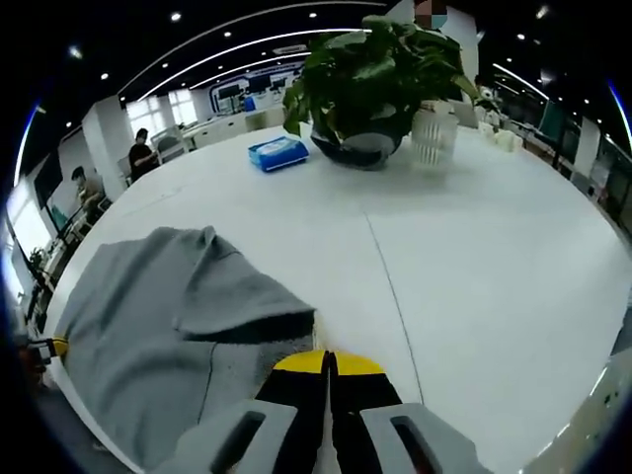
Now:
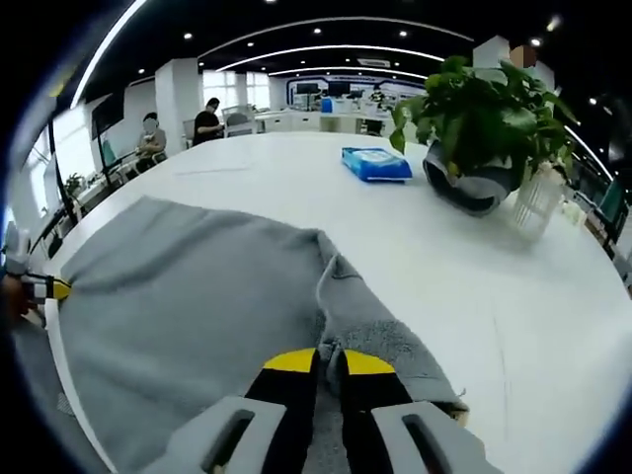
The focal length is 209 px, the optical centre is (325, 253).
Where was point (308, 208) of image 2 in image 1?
[219, 212]
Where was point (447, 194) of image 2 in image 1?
[342, 158]
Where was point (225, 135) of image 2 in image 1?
[160, 162]
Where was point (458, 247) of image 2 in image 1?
[344, 202]
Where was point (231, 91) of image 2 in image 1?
[157, 116]
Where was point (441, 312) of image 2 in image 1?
[317, 260]
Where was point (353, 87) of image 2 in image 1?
[273, 78]
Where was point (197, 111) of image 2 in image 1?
[129, 146]
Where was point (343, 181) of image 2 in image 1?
[251, 177]
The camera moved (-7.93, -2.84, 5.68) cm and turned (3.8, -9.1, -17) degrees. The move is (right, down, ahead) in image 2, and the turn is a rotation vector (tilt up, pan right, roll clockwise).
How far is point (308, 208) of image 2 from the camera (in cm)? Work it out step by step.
In image 1: (219, 212)
Lens distortion: too large to triangulate
Estimated depth ≈ 29.0 cm
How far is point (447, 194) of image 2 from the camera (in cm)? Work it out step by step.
In image 1: (342, 158)
Lens distortion: too large to triangulate
Estimated depth ≈ 32.0 cm
